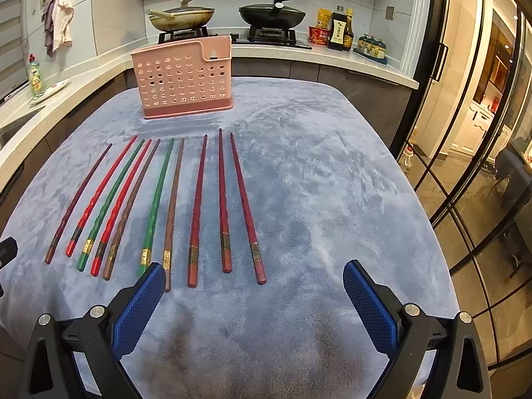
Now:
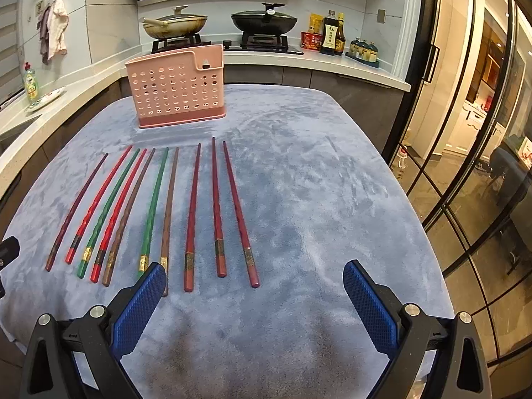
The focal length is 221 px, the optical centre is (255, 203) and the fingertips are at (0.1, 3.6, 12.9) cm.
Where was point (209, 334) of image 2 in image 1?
[213, 331]
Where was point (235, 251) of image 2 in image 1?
[241, 246]
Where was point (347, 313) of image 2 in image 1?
[355, 312]
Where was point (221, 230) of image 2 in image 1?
[227, 223]
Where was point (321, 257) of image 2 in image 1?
[329, 254]
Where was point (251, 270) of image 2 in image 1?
[257, 266]
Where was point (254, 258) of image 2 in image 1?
[261, 253]
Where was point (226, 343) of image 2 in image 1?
[230, 342]
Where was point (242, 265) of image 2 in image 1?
[248, 260]
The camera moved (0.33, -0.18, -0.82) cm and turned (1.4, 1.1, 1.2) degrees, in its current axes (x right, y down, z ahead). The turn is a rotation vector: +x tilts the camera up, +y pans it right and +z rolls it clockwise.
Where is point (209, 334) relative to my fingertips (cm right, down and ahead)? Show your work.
Match in image 1: (213, 331)
Lens distortion: too large to triangulate
Depth ≈ 15.7 cm
Right of the camera ≈ -3.8 cm
Down from the camera ≈ 10.8 cm
From the fingertips = (right, down, depth) - fingertips = (-3.8, 10.8, 15.7) - (0.1, 3.6, 12.9) = (-3.9, 7.2, 2.8) cm
Is that point where the fingertips would close? no
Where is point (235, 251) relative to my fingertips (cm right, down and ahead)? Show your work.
Match in image 1: (241, 246)
Lens distortion: small
Corrected for the turn = (241, 246) rotated by (-1.4, -1.1, -1.2) degrees = (238, 252)
Shift in x = 238 - 235 = 3 px, too small to triangulate
Depth ≈ 21.4 cm
Right of the camera ≈ -1.9 cm
Down from the camera ≈ 4.8 cm
From the fingertips = (right, down, depth) - fingertips = (-1.9, 4.8, 21.4) - (0.1, 3.6, 12.9) = (-2.0, 1.2, 8.5) cm
Is that point where the fingertips would close? no
